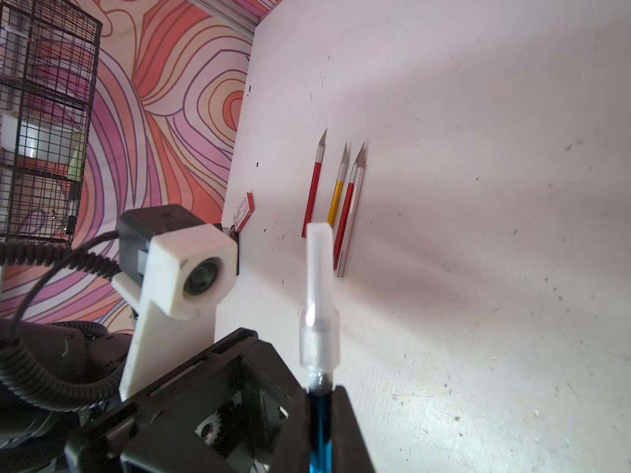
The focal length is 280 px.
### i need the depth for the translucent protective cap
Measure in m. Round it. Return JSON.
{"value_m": 0.09}

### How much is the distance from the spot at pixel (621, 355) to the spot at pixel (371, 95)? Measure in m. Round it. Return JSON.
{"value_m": 0.29}

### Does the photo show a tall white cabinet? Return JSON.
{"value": false}

